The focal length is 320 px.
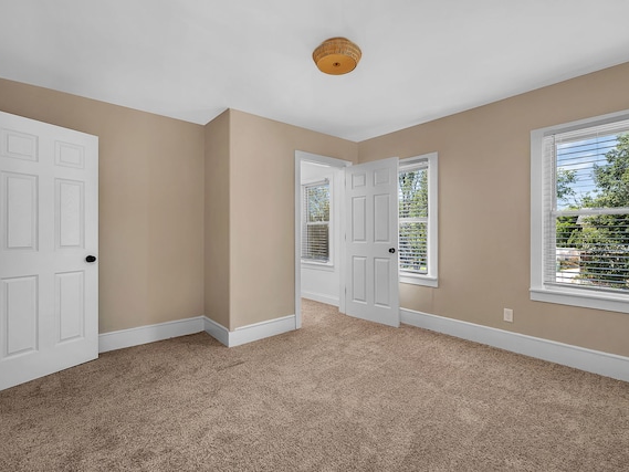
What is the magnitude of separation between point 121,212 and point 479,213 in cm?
380

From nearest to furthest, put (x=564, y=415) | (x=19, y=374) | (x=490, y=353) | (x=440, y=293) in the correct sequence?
1. (x=564, y=415)
2. (x=19, y=374)
3. (x=490, y=353)
4. (x=440, y=293)

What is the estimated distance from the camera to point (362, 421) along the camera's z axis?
2.04 m

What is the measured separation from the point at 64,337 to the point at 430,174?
13.4 ft

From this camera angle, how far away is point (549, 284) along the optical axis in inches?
118

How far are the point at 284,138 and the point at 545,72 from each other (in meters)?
2.66

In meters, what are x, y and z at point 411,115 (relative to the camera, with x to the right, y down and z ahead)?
(1.14, -1.41, 3.73)

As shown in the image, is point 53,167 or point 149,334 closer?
point 53,167

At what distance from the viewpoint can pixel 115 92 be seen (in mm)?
3097

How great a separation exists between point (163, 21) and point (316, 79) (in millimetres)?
1248

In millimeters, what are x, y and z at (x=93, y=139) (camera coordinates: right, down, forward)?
(-2062, -898, 3054)

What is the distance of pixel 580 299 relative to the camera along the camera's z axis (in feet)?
9.05

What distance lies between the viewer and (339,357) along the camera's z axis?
10.2ft

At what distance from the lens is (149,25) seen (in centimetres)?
214

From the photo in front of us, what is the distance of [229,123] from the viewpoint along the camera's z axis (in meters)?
3.48

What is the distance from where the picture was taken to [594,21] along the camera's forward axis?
206cm

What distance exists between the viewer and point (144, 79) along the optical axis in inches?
112

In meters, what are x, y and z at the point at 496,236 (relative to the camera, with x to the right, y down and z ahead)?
(1.91, 0.00, 3.32)

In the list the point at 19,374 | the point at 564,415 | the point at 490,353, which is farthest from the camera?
the point at 490,353

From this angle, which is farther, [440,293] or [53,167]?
[440,293]

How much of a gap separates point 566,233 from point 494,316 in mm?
1054

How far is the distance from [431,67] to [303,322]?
321cm

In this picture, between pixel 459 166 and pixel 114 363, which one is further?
pixel 459 166
